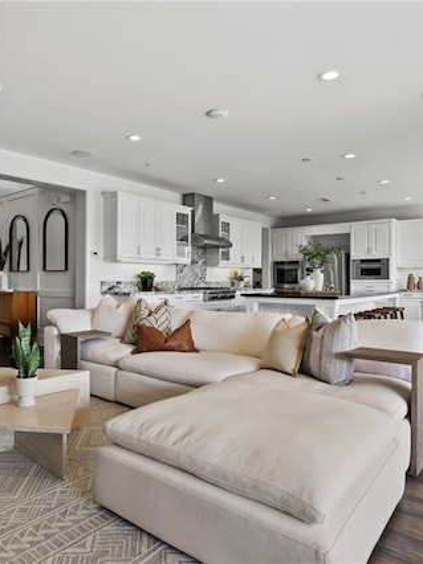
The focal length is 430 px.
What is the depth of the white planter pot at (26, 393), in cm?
244.3
